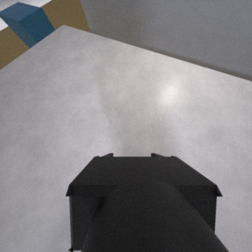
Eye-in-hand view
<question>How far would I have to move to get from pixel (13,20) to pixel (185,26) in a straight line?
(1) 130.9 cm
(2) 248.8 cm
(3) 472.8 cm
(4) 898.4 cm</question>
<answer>1</answer>
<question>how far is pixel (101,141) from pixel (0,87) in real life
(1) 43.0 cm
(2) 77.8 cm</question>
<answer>1</answer>
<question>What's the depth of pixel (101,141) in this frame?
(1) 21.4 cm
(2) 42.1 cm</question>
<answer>1</answer>
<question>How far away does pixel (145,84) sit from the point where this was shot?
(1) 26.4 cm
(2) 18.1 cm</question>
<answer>1</answer>
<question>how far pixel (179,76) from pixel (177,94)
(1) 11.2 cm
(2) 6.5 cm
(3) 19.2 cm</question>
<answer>2</answer>
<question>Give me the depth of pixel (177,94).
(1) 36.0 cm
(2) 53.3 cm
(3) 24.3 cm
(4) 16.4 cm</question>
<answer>3</answer>
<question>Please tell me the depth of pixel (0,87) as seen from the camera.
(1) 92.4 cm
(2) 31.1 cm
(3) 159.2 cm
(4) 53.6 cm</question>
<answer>2</answer>
